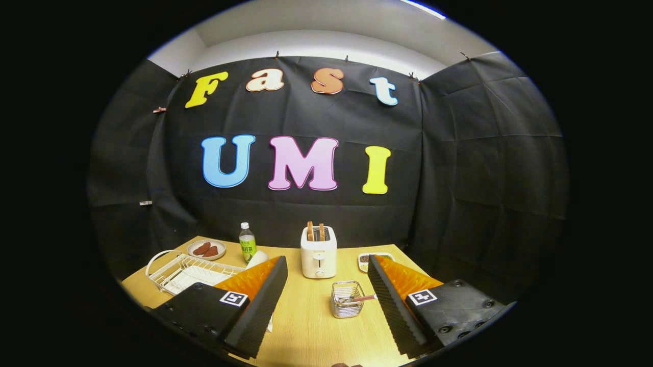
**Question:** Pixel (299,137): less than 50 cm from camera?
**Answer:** No.

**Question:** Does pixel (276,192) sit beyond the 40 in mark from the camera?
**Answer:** No.

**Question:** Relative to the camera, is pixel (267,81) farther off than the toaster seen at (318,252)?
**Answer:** Yes.

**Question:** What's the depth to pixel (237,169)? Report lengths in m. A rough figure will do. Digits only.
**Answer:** 0.73

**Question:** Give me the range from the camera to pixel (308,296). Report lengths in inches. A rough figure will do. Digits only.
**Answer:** 16

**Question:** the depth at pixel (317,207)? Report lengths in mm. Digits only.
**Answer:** 831

